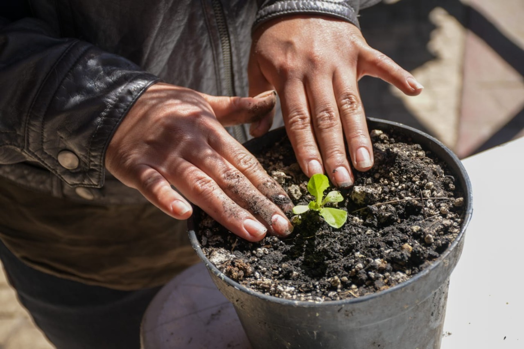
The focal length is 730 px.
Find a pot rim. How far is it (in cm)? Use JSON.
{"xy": [378, 293], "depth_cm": 69.2}
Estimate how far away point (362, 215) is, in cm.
83.0
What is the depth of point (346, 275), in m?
0.754
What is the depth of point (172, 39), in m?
1.037
